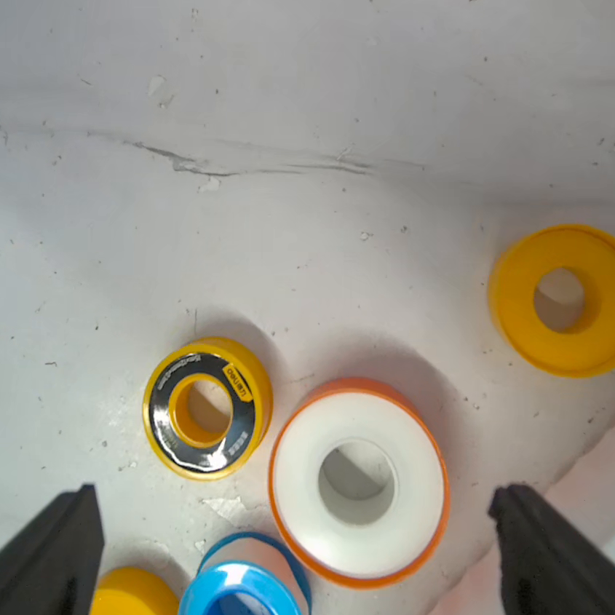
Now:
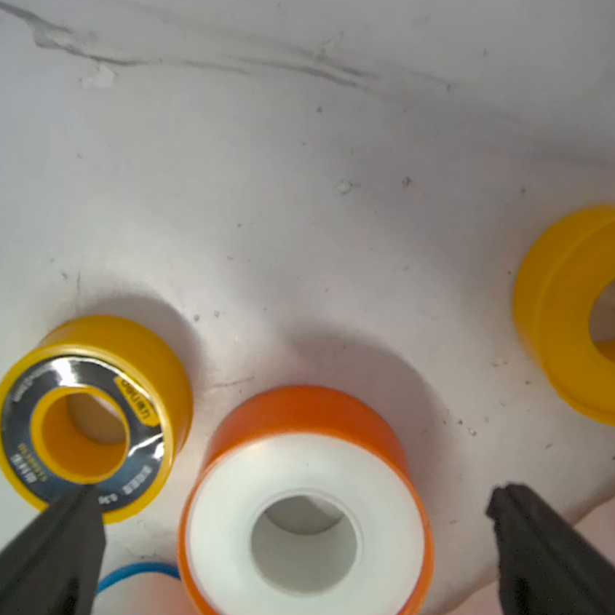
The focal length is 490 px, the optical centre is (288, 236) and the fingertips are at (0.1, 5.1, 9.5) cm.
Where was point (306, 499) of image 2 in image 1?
[356, 453]
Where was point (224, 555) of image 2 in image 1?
[301, 493]
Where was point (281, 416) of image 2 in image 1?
[333, 387]
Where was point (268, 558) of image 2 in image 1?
[333, 503]
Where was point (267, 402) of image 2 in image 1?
[323, 387]
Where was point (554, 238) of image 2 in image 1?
[504, 254]
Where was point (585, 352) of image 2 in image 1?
[536, 327]
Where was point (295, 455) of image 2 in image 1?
[345, 409]
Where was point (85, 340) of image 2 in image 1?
[202, 345]
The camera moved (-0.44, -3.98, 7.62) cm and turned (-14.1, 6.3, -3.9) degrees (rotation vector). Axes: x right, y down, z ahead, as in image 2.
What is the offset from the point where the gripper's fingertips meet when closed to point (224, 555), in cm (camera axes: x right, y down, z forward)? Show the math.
Same point in image 1: (301, 493)
Lens distortion: small
Corrected for the turn = (301, 493) rotated by (14.1, -6.3, 3.9) degrees = (236, 354)
Disparity in y = 354 - 555 = -201 px
Pixels from centre = 354 - 236 = 118 px
Depth = (focal length * move down - pixels from centre * move ahead) / disparity = (490 * (-3.98) - 118 * 7.62) / (-201) = (-1950.2 - 899.16) / (-201) = -2849.36 / (-201) = 14.2 cm
Right of the camera ~ -1.8 cm
Down from the camera ~ 8.6 cm
From the fingertips = (right, down, depth) - fingertips = (-1.8, 8.6, 14.2) - (0.1, 5.1, 9.5) = (-1.9, 3.5, 4.7) cm
Is that point where the fingertips would close? no
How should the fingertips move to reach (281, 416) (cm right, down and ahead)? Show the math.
Same point in image 1: (333, 387)
Lens distortion: small
Corrected for the turn = (333, 387) rotated by (14.1, -6.3, 3.9) degrees = (272, 262)
Disparity in y = 262 - 416 = -154 px
Pixels from centre = 262 - 236 = 26 px
Depth = (focal length * move down - pixels from centre * move ahead) / disparity = (490 * (-3.98) - 26 * 7.62) / (-154) = (-1950.2 - 198.12) / (-154) = -2148.32 / (-154) = 14.0 cm
Right of the camera ~ -0.2 cm
Down from the camera ~ 4.8 cm
From the fingertips = (right, down, depth) - fingertips = (-0.2, 4.8, 14.0) - (0.1, 5.1, 9.5) = (-0.3, -0.3, 4.5) cm
Is that point where the fingertips would close? no
